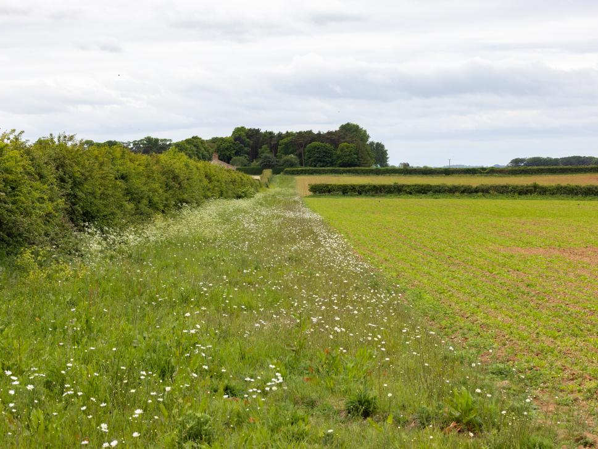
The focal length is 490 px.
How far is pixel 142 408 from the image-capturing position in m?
5.03

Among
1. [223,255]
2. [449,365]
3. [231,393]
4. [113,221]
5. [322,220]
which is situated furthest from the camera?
[322,220]

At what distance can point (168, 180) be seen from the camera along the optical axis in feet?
90.2

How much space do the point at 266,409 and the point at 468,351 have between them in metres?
4.11

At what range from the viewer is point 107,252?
1310 cm

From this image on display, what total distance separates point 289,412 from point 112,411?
177 centimetres

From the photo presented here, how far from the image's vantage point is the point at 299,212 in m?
39.4

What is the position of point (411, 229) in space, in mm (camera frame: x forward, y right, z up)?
(28822, 6650, -294)

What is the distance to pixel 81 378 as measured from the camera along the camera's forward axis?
5.48 m

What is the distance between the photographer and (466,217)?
3793cm

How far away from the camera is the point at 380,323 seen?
28.9ft

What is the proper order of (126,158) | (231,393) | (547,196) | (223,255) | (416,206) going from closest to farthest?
(231,393)
(223,255)
(126,158)
(416,206)
(547,196)

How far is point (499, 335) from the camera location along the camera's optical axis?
355 inches

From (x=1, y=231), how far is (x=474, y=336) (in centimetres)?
1056

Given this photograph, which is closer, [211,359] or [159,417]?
[159,417]

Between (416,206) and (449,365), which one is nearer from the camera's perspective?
(449,365)

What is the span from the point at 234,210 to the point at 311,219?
205 inches

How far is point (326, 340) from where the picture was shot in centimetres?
741

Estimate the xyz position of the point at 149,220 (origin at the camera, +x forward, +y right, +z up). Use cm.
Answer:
(2169, -666, 19)

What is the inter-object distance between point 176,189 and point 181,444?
25362 millimetres

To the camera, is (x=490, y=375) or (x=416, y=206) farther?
(x=416, y=206)

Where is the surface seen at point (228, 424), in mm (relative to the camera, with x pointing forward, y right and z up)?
(4887, -705, -2003)

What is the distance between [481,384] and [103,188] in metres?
15.1
